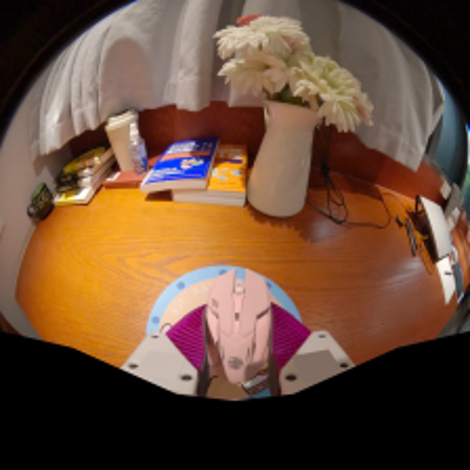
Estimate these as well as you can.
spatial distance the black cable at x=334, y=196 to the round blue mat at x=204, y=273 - 0.371 metres.
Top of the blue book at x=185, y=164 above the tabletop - 0.061 metres.
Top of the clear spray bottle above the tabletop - 0.150 metres.
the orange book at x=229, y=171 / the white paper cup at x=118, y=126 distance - 0.288 metres.
